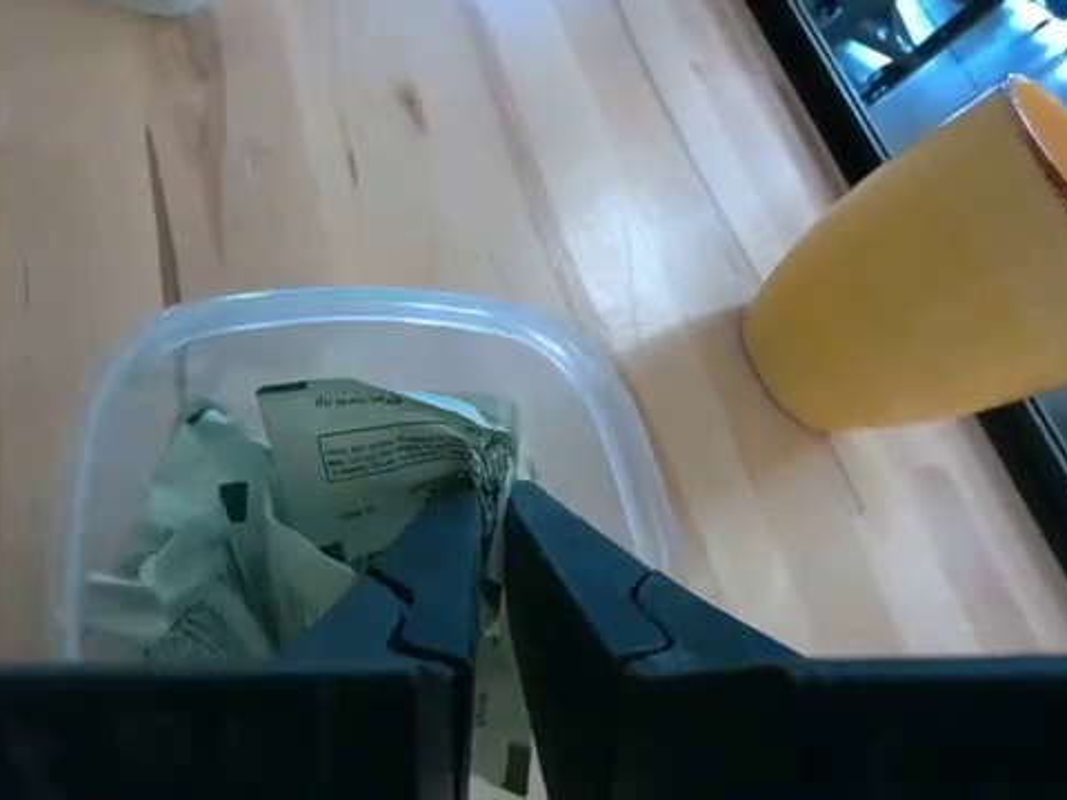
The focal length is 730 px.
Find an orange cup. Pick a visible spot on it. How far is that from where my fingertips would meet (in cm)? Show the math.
Where the fingertips would meet: at (507, 519), depth: about 10.9 cm
Orange cup: at (956, 296), depth: about 19.8 cm
Ahead = object depth - fingertip depth = 19.8 - 10.9 = 8.9 cm
Right of the fingertips: about 13.3 cm
Down from the fingertips: about -4.6 cm
Distance = sqrt(ahead^2 + right^2 + down^2) = sqrt(8.9^2 + 13.3^2 + (-4.6)^2) = 16.7 cm
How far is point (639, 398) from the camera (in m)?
0.222
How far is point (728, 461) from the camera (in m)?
0.230
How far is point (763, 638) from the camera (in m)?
0.064
